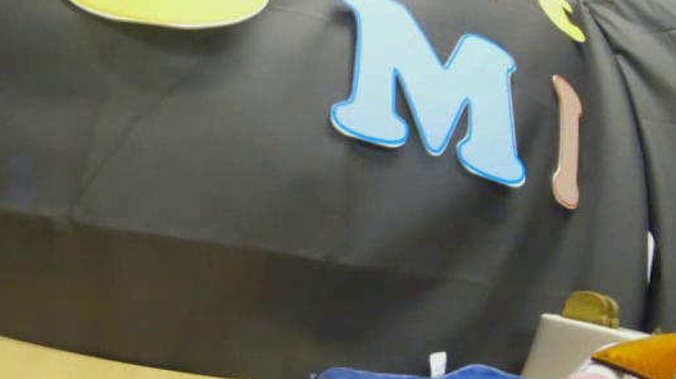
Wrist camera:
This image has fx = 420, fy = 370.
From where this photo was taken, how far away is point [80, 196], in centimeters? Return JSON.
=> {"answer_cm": 40.5}
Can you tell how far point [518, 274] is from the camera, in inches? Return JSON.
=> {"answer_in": 26.4}
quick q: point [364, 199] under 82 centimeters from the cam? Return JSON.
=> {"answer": true}
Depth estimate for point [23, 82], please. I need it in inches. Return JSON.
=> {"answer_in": 15.0}
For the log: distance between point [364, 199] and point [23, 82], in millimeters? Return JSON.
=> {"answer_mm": 478}
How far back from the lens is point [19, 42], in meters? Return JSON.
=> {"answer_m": 0.379}
